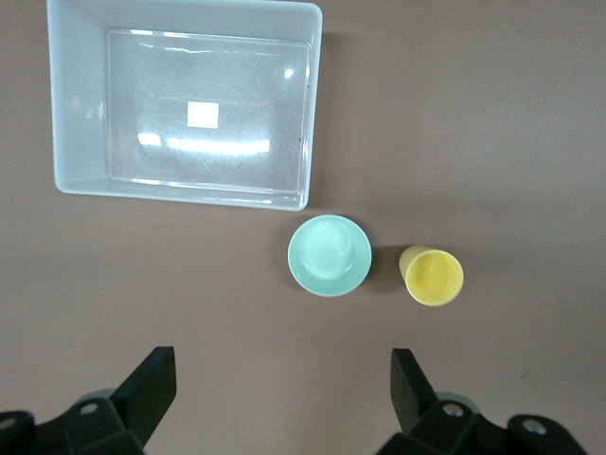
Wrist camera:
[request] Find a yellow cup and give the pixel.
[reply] [434, 276]
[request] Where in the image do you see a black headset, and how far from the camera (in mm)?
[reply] I can't answer that: there isn't a black headset in the photo.
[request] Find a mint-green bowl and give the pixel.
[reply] [328, 254]
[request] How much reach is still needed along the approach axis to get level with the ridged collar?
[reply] I'd need a view that shows the ridged collar, and this one doesn't.
